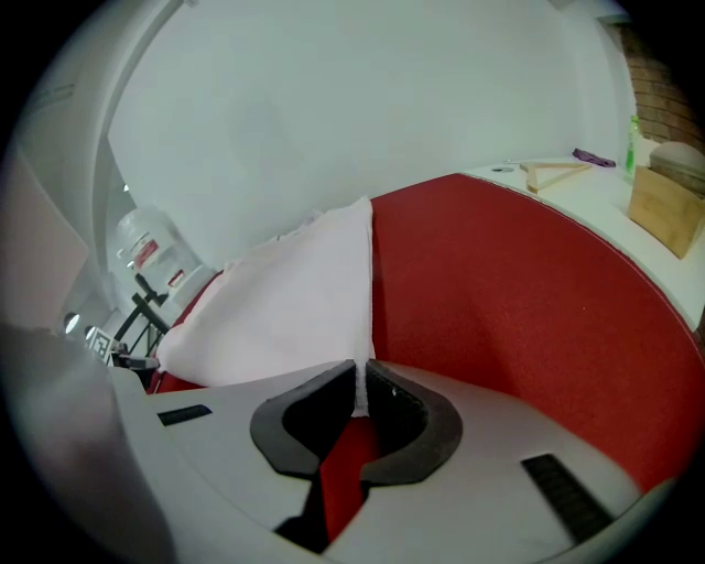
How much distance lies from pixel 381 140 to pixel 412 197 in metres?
0.222

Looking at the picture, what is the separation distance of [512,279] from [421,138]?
49.9 cm

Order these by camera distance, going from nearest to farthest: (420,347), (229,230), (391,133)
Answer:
(420,347)
(391,133)
(229,230)

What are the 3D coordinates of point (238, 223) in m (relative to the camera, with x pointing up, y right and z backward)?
(0.242, -0.513, -0.586)

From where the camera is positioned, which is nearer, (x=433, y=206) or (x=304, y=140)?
(x=433, y=206)

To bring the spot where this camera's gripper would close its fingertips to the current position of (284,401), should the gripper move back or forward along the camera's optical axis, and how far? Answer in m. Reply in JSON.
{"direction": "back", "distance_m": 0.048}

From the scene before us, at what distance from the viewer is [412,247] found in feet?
0.677

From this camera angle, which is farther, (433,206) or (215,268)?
(215,268)

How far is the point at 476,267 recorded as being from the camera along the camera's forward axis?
0.140 m

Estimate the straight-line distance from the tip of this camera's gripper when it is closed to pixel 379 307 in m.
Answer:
0.060

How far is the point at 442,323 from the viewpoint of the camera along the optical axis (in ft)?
0.381

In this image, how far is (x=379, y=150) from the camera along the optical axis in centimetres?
41.8

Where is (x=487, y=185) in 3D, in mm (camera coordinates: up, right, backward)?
(200, 268, -271)

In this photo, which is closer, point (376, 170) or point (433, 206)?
point (433, 206)

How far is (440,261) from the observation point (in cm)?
16.7

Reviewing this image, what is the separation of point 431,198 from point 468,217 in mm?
135

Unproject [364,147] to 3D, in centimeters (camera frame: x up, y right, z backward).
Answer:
(39.6, 1.1, -41.5)

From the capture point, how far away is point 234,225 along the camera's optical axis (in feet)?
1.938

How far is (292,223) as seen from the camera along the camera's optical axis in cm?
57.9

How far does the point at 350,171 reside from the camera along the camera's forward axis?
1.513 feet

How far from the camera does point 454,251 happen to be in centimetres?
16.9

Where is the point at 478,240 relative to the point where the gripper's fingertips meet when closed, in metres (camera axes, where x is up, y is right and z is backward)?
(0.099, 0.143, -0.059)

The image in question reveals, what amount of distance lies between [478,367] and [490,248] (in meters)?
0.128

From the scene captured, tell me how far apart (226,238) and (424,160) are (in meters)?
0.858

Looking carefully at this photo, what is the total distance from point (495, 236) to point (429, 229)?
3.54 inches

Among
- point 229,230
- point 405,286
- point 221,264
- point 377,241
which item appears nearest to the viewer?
point 405,286

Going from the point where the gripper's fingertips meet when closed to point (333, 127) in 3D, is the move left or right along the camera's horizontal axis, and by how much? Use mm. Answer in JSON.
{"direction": "left", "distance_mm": 73}
